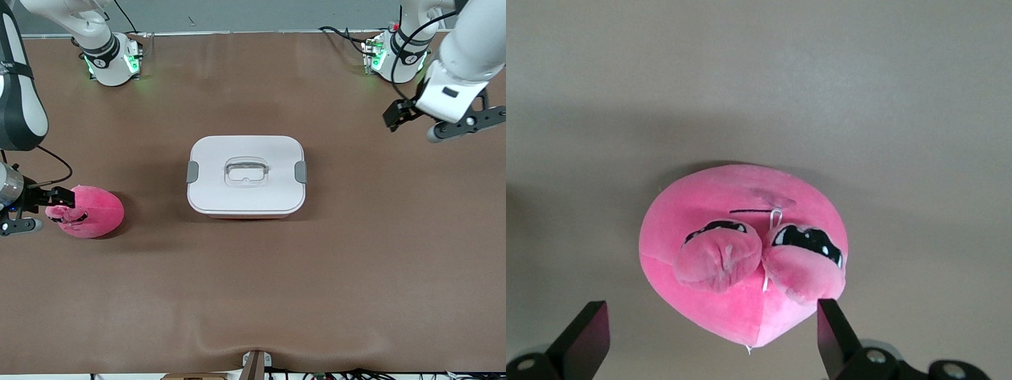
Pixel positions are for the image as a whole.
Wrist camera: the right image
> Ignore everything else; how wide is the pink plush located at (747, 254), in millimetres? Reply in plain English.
The breadth of the pink plush located at (747, 254) is about 161 mm.
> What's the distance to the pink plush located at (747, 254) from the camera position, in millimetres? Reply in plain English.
The camera sees the pink plush located at (747, 254) at a depth of 205 mm.
